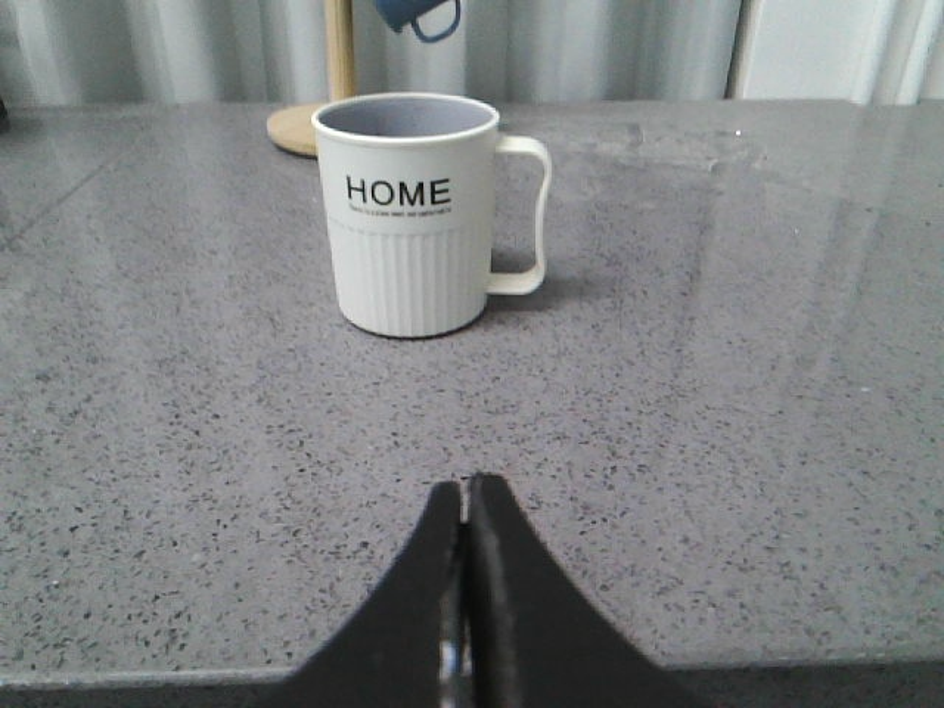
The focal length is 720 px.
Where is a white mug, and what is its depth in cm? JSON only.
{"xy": [404, 158], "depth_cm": 29.7}
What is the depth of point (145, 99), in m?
0.727
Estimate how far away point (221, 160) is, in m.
0.571
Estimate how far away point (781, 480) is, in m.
0.266
